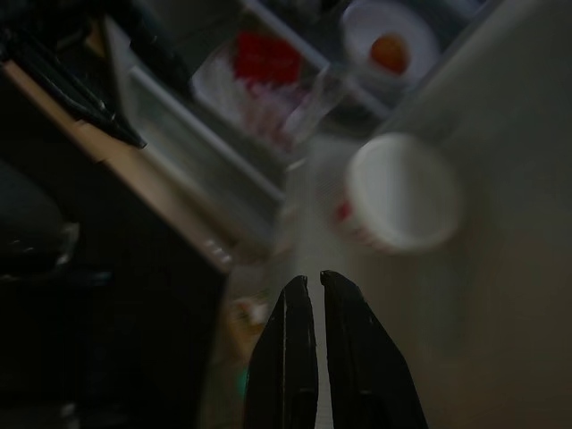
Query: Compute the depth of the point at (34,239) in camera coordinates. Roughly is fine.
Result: Looks like 434 mm.
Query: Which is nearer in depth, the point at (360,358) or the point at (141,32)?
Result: The nearer one is the point at (360,358).
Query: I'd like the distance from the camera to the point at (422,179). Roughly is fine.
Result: Around 216 mm.
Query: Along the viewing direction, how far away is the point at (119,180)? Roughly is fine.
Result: That's 934 mm.
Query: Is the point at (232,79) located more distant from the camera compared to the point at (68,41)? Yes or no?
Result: yes
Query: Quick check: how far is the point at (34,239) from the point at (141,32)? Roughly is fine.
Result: About 335 mm apart.
